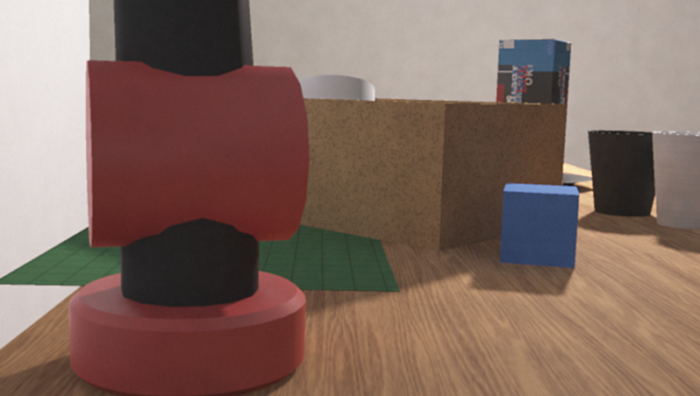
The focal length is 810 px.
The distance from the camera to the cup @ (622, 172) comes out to 87.1 centimeters.
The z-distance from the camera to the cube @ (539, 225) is 61.2 centimeters.
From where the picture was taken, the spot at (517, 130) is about 72.8 centimeters away.
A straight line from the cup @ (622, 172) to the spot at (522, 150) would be 19.1 centimeters long.
